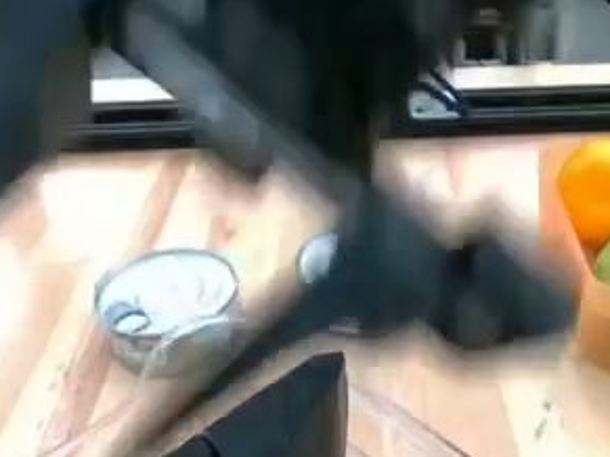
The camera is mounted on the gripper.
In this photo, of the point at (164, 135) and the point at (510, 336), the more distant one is the point at (164, 135).
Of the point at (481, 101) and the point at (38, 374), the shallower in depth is the point at (38, 374).
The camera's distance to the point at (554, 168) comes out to 45 cm.
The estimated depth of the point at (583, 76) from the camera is 72 cm.
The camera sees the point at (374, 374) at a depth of 40 cm.
